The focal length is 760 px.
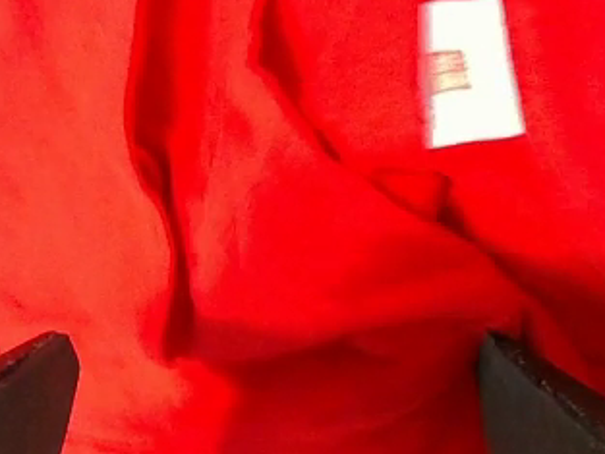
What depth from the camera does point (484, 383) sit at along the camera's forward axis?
0.145 metres

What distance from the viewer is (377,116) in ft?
0.471

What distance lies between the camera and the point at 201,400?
0.565 feet

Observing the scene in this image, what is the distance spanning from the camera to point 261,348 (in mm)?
160

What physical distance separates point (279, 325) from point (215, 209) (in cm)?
2.8

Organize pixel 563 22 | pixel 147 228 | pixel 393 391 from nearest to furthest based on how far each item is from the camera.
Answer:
pixel 563 22 → pixel 393 391 → pixel 147 228

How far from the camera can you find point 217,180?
16.3 centimetres

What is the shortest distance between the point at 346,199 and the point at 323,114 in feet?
0.057

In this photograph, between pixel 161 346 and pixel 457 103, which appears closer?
pixel 457 103

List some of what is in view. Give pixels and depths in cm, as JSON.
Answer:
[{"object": "small white label", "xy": [470, 72], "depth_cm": 13.5}, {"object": "t-shirt", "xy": [271, 178], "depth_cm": 14.9}]

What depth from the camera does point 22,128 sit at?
19.8 cm

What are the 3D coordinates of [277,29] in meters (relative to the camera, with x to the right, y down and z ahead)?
(-0.005, -0.039, 0.151)

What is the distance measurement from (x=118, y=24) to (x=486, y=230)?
0.094m

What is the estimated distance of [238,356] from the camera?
0.165 meters

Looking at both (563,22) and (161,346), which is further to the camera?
(161,346)

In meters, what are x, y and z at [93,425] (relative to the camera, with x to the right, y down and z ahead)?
(-0.053, 0.051, 0.190)

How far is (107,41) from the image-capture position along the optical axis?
176 millimetres
